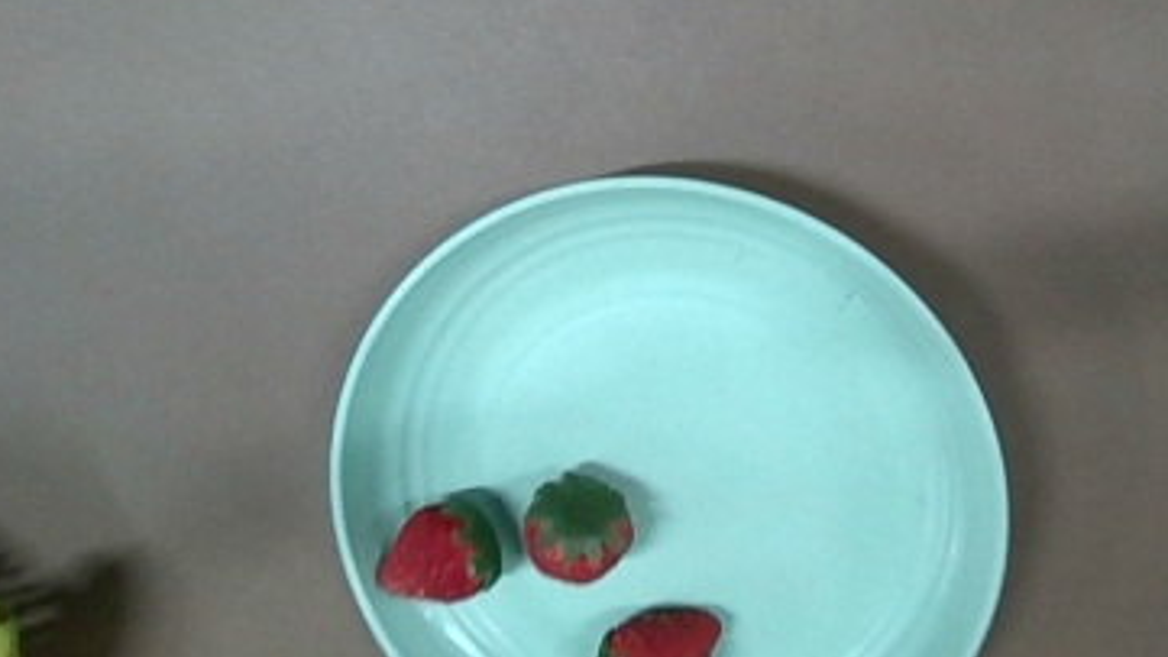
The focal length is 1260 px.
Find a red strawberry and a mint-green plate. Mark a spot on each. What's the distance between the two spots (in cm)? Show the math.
Red strawberry: pixel (651, 655), depth: about 37.2 cm
Mint-green plate: pixel (681, 334), depth: about 37.2 cm
Difference in the image plane: about 9.6 cm
Depth difference = 37.2 - 37.2 = 0.0 cm
Total distance = sqrt(difference in the image plane^2 + depth difference^2) = sqrt(9.6^2 + 0.0^2) = 9.6 cm
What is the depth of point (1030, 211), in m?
0.352
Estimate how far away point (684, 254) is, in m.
0.365
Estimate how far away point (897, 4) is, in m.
0.344
